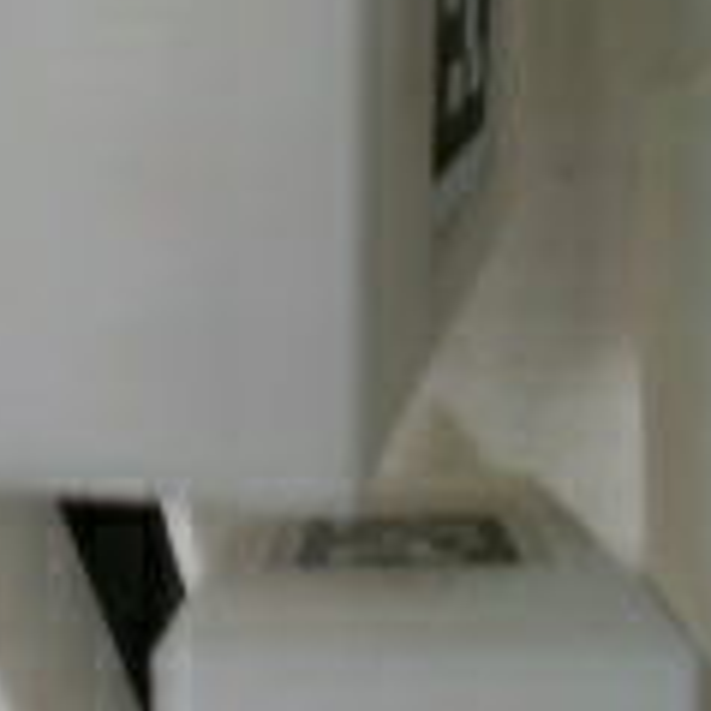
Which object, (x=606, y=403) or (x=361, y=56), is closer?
(x=361, y=56)

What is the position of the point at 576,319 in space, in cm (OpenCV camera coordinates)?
(3.3, -0.3, 14.3)

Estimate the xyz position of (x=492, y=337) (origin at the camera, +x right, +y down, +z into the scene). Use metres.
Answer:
(0.021, -0.002, 0.145)

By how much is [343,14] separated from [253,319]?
1.2 cm

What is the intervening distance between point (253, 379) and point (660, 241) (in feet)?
0.24

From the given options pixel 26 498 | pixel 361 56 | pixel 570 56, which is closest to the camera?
pixel 361 56

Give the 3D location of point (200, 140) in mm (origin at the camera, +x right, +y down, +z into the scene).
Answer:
(-10, -8, 61)

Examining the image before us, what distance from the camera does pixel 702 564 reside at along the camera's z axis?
0.11 meters

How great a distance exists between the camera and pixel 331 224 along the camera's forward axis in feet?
0.20

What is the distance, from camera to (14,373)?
64 mm

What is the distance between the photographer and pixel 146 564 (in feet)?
0.55

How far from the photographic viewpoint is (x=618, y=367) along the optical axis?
0.14 m

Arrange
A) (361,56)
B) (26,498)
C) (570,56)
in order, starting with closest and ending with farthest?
(361,56), (570,56), (26,498)

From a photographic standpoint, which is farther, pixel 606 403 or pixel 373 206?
pixel 606 403

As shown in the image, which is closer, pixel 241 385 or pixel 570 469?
pixel 241 385

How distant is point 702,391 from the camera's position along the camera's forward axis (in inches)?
4.29

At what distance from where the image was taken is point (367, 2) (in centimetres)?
5.9

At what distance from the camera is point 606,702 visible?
0.07 meters

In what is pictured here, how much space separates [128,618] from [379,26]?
0.12 m

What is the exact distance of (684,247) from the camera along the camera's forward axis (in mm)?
113

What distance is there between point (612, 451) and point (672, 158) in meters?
0.04

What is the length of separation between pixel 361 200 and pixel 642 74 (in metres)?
0.09

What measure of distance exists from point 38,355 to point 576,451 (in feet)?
0.33
